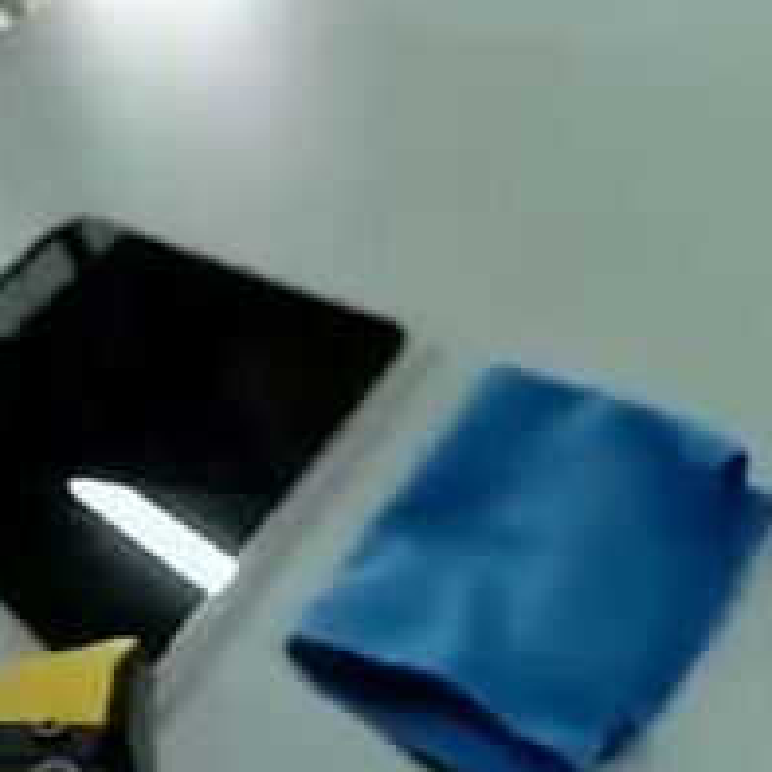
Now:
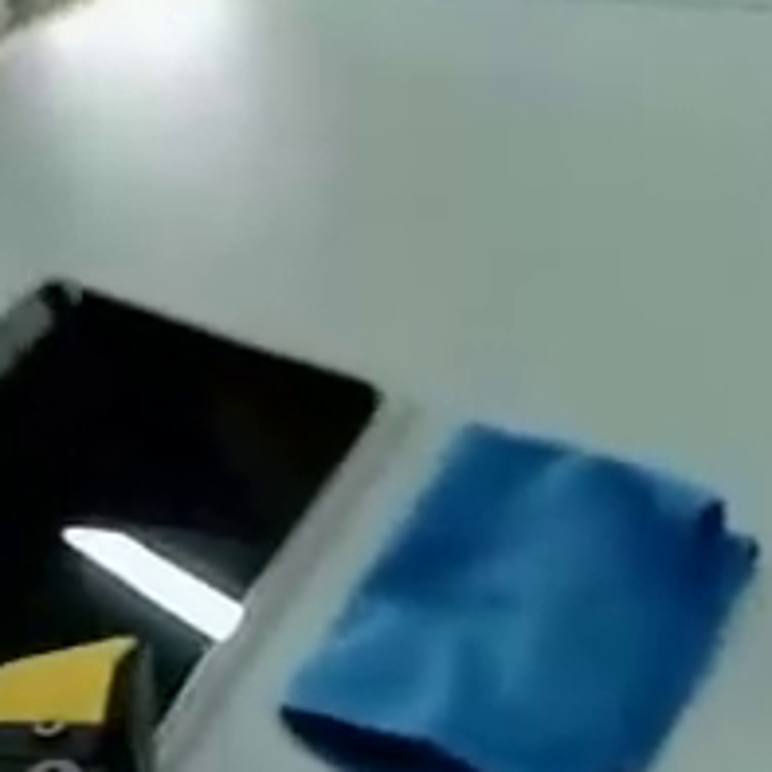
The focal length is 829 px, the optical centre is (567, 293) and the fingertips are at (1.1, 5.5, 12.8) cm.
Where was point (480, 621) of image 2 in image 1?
[497, 559]
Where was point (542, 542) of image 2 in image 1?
[565, 483]
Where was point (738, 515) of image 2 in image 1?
[760, 469]
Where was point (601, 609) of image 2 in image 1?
[622, 553]
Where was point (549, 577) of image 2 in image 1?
[571, 518]
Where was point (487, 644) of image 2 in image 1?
[504, 583]
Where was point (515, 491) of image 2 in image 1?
[540, 432]
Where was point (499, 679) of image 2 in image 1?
[514, 619]
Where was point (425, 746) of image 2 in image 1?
[433, 681]
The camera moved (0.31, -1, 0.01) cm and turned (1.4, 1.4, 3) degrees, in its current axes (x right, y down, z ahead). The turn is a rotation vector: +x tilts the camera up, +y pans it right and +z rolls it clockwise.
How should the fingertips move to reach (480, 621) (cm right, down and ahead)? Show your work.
In image 1: (497, 559)
Lens distortion: too large to triangulate
Depth ≈ 19.4 cm
Right of the camera ≈ -2.2 cm
Down from the camera ≈ 8.1 cm
Offset = (right, down, depth) - fingertips = (-2.2, 8.1, 19.4) - (1.1, 5.5, 12.8) = (-3.3, 2.6, 6.6) cm
Between the fingers? no
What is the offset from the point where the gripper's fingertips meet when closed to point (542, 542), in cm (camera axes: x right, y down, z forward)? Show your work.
In image 1: (565, 483)
Lens distortion: too large to triangulate
Depth ≈ 21.1 cm
Right of the camera ≈ -0.7 cm
Down from the camera ≈ 6.6 cm
Offset = (right, down, depth) - fingertips = (-0.7, 6.6, 21.1) - (1.1, 5.5, 12.8) = (-1.8, 1.1, 8.3) cm
Between the fingers? no
